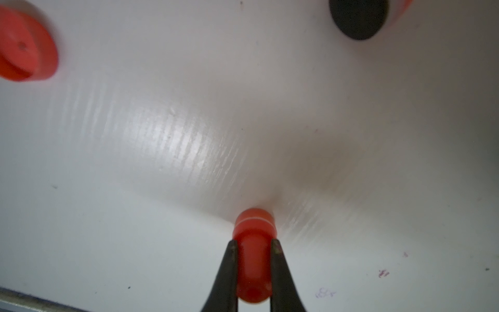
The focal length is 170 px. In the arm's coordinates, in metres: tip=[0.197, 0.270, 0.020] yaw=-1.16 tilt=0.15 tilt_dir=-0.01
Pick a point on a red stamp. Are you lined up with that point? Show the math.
Red stamp: pixel (253, 229)
Where the gripper would land: (253, 227)
Offset right in the image: about -0.001 m
Offset up in the image: about 0.012 m
Image right, in the arm's axes = (cos(yaw), sin(yaw)) = (cos(-1.16), sin(-1.16)) = (0.399, -0.917)
Image up, in the arm's axes = (-sin(yaw), cos(yaw)) = (0.917, 0.399)
Move = offset right * image right + offset up * image up = -0.001 * (0.399, -0.917) + 0.012 * (0.917, 0.399) = (0.011, 0.006) m
Goal = tip + move = (0.197, 0.270) + (0.011, 0.006) = (0.208, 0.276) m
Length of the move = sqrt(0.011^2 + 0.006^2) = 0.013 m
Lined up (within 0.02 m)? 0.013 < 0.02, so yes
